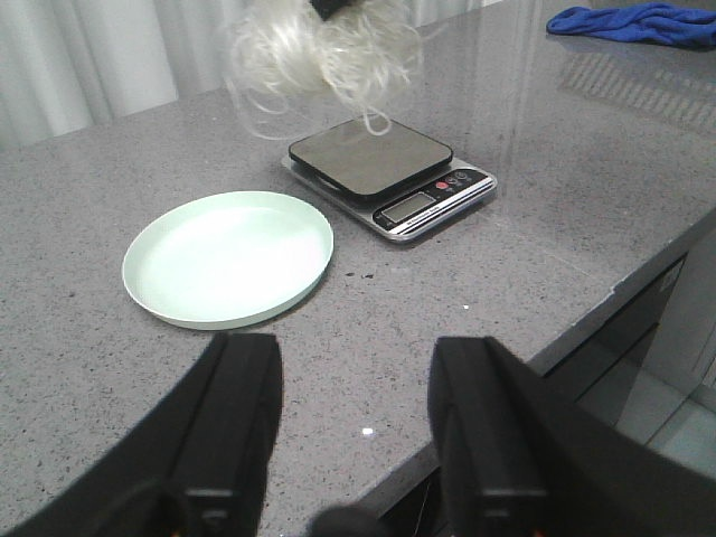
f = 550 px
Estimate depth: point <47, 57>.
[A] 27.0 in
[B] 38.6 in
[A]
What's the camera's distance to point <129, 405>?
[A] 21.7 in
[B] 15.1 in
[B]
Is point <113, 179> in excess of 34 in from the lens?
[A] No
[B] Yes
[A]
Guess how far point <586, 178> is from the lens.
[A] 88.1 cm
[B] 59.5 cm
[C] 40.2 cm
[B]
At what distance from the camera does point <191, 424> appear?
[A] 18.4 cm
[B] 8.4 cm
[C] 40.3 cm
[B]
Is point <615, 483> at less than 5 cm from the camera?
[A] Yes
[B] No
[B]
